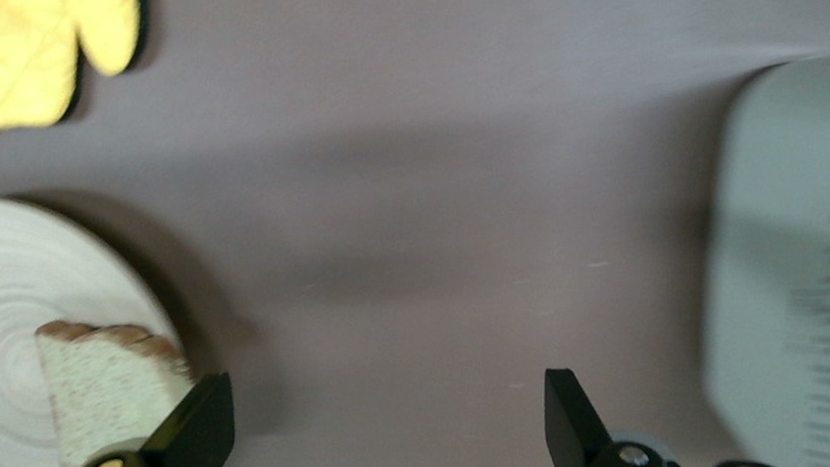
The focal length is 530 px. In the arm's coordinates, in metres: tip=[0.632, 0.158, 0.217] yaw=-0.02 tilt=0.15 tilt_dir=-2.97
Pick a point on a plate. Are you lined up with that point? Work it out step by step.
Plate: pixel (47, 270)
Going straight down, the gripper lands at: (451, 226)
Offset right in the image ≈ -0.305 m
Offset up in the image ≈ -0.035 m
Image right, in the arm's axes = (cos(yaw), sin(yaw)) = (cos(-0.02), sin(-0.02)) = (1.000, -0.020)
Image up, in the arm's axes = (-sin(yaw), cos(yaw)) = (0.020, 1.000)
Move = offset right · image right + offset up · image up = -0.305 · (1.000, -0.020) + (-0.035) · (0.020, 1.000) = (-0.306, -0.029) m
Goal = tip + move = (0.632, 0.158) + (-0.306, -0.029) = (0.326, 0.129) m
Length of the move = √((-0.306)² + (-0.029)²) = 0.307 m
Lined up (within 0.02 m)? 0.307 ≥ 0.02, so no
